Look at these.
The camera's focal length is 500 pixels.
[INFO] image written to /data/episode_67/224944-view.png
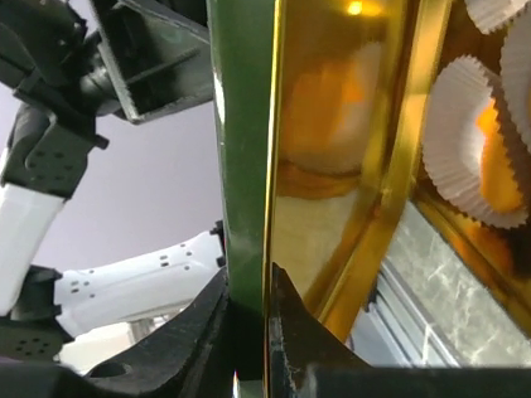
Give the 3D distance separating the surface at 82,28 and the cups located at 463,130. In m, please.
Roughly 0.272 meters
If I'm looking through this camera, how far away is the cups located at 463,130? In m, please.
Roughly 0.289 meters
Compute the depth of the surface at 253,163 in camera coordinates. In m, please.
Roughly 0.097 meters
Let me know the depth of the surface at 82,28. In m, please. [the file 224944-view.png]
Roughly 0.363 meters
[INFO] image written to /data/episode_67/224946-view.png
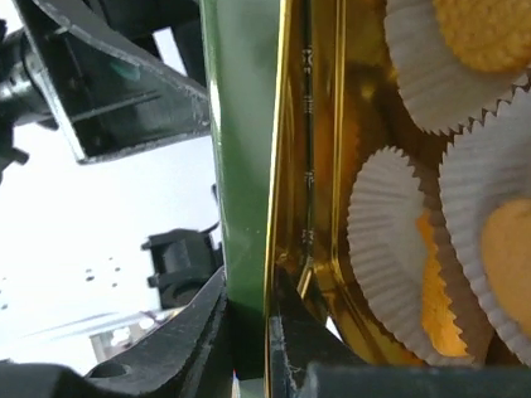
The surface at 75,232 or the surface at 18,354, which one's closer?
The surface at 18,354
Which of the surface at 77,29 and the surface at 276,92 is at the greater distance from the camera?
The surface at 77,29
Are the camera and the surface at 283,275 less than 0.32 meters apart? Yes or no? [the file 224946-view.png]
Yes
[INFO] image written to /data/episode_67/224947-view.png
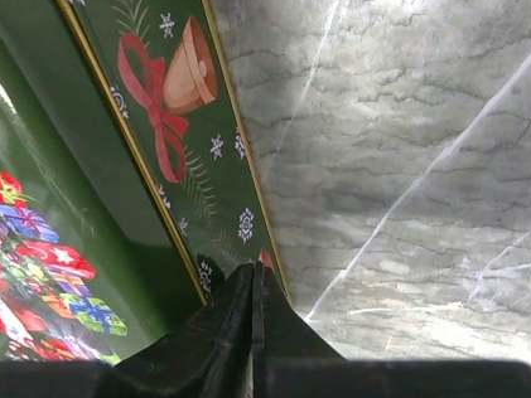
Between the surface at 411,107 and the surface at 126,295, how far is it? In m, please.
Roughly 0.081 meters
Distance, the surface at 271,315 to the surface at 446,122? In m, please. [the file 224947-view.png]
Roughly 0.064 meters
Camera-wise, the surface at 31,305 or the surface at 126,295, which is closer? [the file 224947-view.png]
The surface at 126,295
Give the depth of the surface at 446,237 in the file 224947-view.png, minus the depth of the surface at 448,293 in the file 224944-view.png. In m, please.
-0.229 meters
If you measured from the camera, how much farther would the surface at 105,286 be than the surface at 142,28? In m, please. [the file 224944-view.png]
Roughly 0.268 meters
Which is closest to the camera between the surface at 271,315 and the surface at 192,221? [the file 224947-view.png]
The surface at 271,315
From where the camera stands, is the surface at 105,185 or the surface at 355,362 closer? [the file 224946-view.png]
The surface at 355,362
